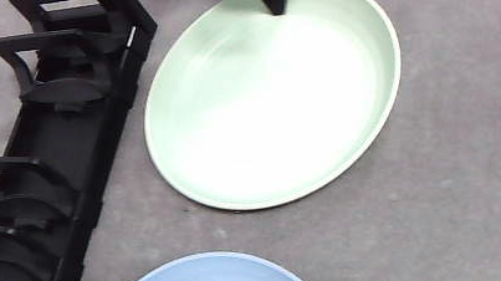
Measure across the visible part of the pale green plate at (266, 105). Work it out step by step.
Actual size ≈ 20.6 cm
Edge pixels: (147, 144), (398, 44)
Apparent size = √((398 − 147)² + (144 − 44)²) = 270 px
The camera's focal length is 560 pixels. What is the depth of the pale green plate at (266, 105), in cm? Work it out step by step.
Depth = focal length × actual size ÷ apparent size = 560 × 20.6 ÷ 270 = 42.7 cm
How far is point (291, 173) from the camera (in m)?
0.409
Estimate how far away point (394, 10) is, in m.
0.429
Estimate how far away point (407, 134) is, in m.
0.385
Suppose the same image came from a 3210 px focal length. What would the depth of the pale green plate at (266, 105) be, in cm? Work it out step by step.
Depth = focal length × actual size ÷ apparent size = 3210 × 20.6 ÷ 270 = 244.9 cm
